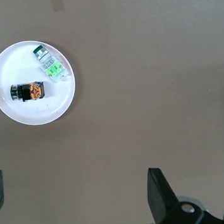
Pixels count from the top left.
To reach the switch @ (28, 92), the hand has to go left.
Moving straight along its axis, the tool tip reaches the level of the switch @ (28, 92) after 36.0 centimeters.
